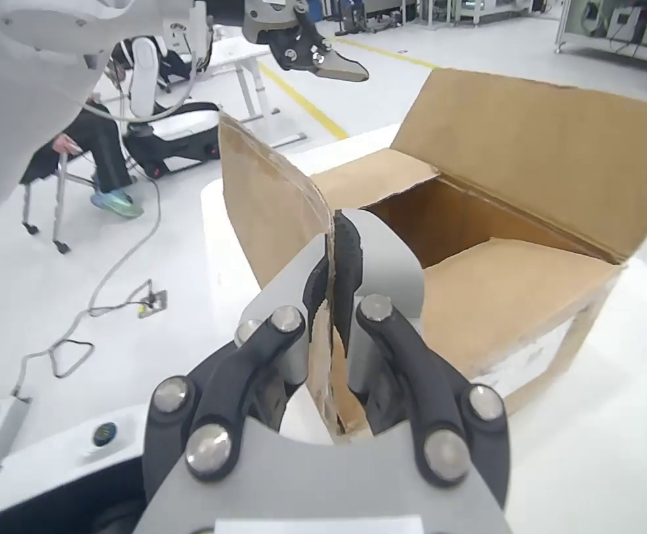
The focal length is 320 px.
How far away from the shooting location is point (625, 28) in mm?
2143

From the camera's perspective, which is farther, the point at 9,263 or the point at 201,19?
the point at 9,263

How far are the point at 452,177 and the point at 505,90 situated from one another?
0.339ft

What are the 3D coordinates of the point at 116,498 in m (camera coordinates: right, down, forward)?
(-0.417, 0.467, 0.644)

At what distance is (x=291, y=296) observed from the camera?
0.10 metres

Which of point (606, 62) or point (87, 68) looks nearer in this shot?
point (87, 68)

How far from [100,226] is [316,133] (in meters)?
1.53

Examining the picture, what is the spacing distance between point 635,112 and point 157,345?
4.587ft

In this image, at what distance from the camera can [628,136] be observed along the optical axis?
21.2cm

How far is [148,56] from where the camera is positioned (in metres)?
1.78

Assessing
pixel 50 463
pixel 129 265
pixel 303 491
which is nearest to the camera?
pixel 303 491

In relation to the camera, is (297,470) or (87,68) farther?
(87,68)

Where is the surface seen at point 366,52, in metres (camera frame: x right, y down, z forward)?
(0.507, -2.673, 3.677)

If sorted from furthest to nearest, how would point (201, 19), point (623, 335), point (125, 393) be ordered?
point (125, 393)
point (623, 335)
point (201, 19)

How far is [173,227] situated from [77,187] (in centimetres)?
119.3

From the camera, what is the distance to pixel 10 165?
0.28 m

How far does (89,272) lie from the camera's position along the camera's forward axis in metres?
1.58

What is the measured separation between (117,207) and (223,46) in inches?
51.69

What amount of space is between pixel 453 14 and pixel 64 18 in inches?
216.54

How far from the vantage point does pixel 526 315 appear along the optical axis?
0.22m

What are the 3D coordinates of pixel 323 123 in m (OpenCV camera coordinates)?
(-0.029, -1.117, 2.396)

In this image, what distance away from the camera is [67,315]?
4.594ft

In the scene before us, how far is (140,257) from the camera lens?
63.04 inches
